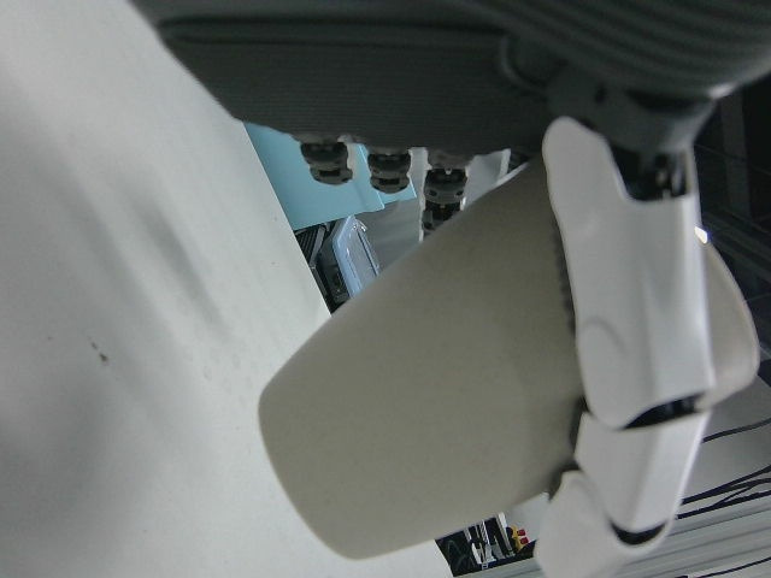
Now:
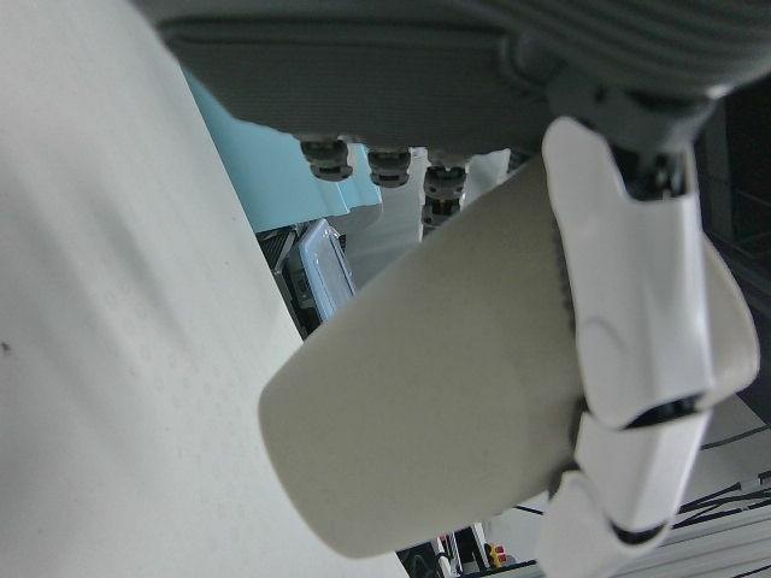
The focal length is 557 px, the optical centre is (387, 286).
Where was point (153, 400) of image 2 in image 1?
[223, 401]
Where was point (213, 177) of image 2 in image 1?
[255, 178]
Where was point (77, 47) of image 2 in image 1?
[133, 58]
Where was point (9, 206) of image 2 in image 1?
[92, 220]
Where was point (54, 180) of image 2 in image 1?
[126, 191]
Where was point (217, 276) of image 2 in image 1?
[266, 276]
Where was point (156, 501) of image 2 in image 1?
[233, 498]
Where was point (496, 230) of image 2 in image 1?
moved
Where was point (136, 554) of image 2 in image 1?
[222, 549]
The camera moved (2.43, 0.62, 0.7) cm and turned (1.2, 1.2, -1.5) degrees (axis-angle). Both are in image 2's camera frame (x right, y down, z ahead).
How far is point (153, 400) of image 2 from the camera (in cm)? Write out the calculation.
Same point in image 1: (223, 401)
Lens distortion: small
Without the rotation = (223, 401) rotated by (-1.2, -1.2, 1.5) degrees = (206, 409)
Parallax in x = 206 - 153 = 53 px
Pixels from centre = 206 - 387 = -181 px
Depth = (focal length * move right - pixels from centre * move ahead) / parallax = (557 * 2.43 - (-181) * 0.7) / 53 = (1353.51 - (-126.7)) / 53 = 1480.21 / 53 = 27.9 cm
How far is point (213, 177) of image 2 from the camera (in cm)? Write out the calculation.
Same point in image 1: (255, 178)
Lens distortion: small
Without the rotation = (255, 178) rotated by (-1.2, -1.2, 1.5) degrees = (246, 186)
Parallax in x = 246 - 213 = 33 px
Pixels from centre = 246 - 387 = -141 px
Depth = (focal length * move right - pixels from centre * move ahead) / parallax = (557 * 2.43 - (-141) * 0.7) / 33 = (1353.51 - (-98.7)) / 33 = 1452.21 / 33 = 44.0 cm
